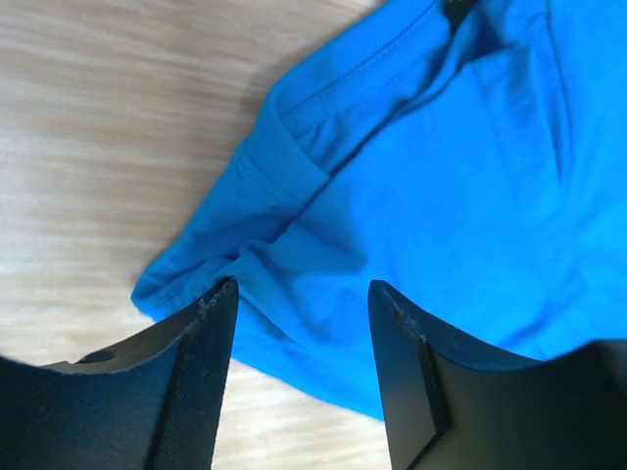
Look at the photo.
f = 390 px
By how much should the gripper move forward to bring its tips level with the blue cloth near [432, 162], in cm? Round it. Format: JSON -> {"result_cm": 4}
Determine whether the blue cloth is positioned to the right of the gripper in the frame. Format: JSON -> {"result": true}
